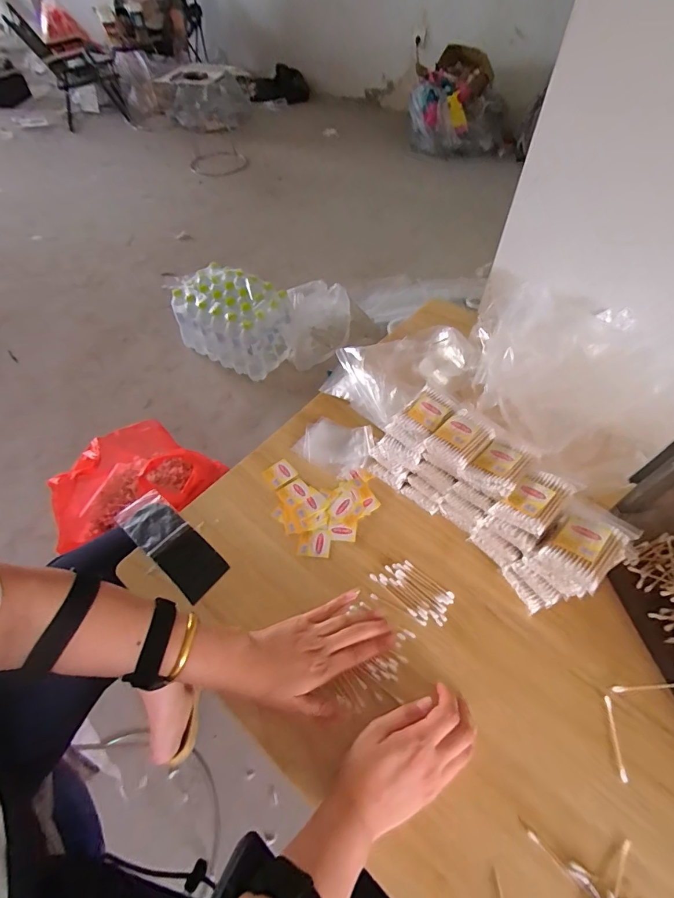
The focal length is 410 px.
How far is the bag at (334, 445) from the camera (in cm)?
64.5
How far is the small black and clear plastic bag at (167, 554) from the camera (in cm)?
56.6
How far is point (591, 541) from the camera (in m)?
0.414
